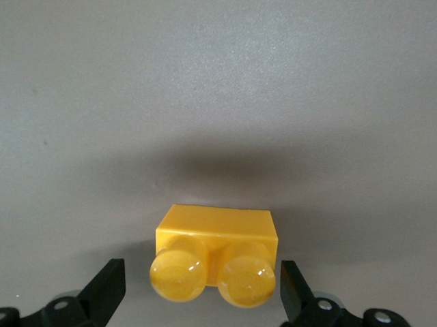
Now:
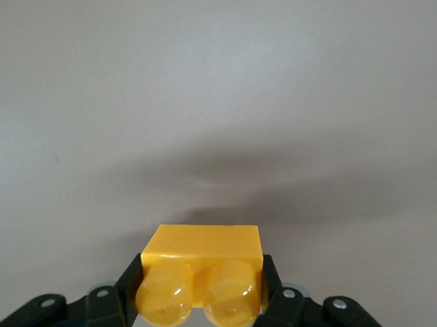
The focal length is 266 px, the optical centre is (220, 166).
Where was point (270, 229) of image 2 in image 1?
[323, 208]
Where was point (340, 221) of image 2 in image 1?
[423, 203]
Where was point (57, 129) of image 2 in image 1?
[38, 47]
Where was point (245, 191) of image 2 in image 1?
[293, 152]
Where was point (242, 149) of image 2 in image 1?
[295, 90]
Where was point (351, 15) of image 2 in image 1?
out of view
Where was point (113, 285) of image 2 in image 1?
on the gripper
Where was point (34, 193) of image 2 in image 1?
[4, 137]
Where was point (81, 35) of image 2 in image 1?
out of view
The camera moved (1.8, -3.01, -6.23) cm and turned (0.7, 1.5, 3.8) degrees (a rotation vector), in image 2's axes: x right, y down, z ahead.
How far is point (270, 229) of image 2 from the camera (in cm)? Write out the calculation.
Match in image 1: (323, 208)
Lens distortion: small
Without the rotation = (323, 208) rotated by (-0.7, -1.5, -3.8) degrees = (318, 204)
Parallax in x = 318 - 270 = 48 px
Pixels from centre = 318 - 220 = 98 px
Depth = (focal length * move right - pixels from centre * move ahead) / parallax = (266 * 1.8 - 98 * (-6.23)) / 48 = (478.8 - (-610.54)) / 48 = 1089.34 / 48 = 22.7 cm
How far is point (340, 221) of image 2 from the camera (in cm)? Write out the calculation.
Match in image 1: (423, 203)
Lens distortion: small
Without the rotation = (423, 203) rotated by (-0.7, -1.5, -3.8) degrees = (415, 192)
Parallax in x = 415 - 340 = 75 px
Pixels from centre = 415 - 220 = 195 px
Depth = (focal length * move right - pixels from centre * move ahead) / parallax = (266 * 1.8 - 195 * (-6.23)) / 75 = (478.8 - (-1214.85)) / 75 = 1693.65 / 75 = 22.6 cm
